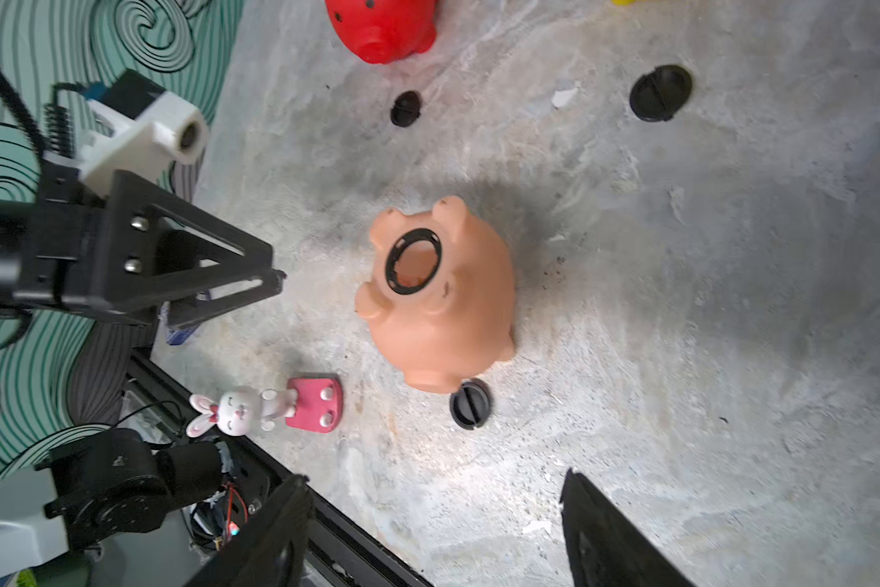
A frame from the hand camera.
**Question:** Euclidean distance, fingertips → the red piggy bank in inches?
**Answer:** 13.9

